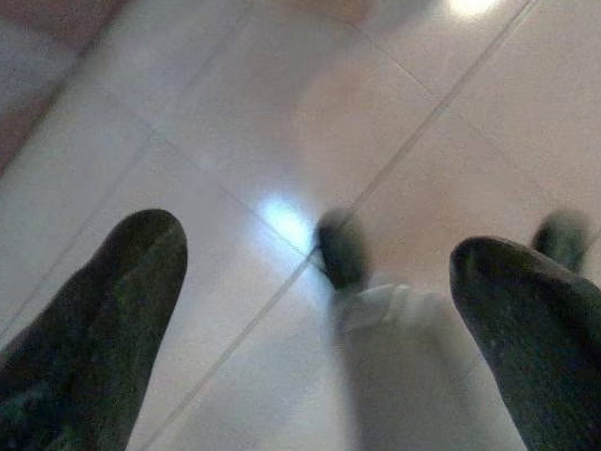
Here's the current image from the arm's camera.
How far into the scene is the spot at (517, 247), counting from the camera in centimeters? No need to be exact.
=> 9
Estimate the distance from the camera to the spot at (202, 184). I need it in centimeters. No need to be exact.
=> 66
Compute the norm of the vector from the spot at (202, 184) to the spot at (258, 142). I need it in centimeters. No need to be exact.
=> 10
